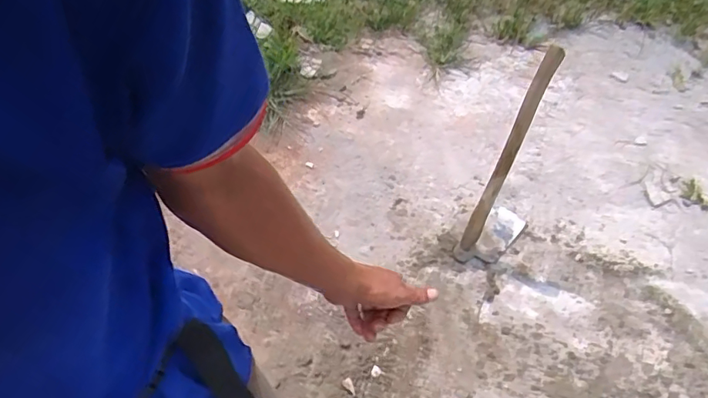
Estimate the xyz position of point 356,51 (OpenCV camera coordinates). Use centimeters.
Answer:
(1.0, -61.0, 217.1)

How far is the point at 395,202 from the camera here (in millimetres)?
1794

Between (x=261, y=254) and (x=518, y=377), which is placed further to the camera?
(x=518, y=377)

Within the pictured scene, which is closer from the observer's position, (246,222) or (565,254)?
(246,222)

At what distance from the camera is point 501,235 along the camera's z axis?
170.7 centimetres

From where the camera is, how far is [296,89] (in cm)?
203.4

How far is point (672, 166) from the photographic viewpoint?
1.94 metres

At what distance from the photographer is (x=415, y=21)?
7.509 feet

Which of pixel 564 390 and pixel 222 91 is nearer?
pixel 222 91

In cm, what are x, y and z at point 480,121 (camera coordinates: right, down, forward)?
(49.6, -30.5, 206.4)

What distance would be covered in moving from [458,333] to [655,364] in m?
0.55

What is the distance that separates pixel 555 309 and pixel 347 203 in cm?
71.8

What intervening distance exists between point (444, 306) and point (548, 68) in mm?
735

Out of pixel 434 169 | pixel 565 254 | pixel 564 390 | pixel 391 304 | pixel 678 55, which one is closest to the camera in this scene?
pixel 391 304

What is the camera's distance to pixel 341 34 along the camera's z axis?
2.15 meters

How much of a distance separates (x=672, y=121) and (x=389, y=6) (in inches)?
49.16

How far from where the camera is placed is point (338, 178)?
1.79m

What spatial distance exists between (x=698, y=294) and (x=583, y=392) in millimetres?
516

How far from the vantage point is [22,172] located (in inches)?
7.12

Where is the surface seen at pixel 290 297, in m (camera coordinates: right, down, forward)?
(-0.183, 0.286, 1.527)

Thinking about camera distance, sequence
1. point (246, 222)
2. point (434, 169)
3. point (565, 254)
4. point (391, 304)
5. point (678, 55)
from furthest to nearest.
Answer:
point (678, 55), point (434, 169), point (565, 254), point (391, 304), point (246, 222)

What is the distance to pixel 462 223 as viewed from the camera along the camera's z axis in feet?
5.76

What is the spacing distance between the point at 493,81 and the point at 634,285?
3.205ft
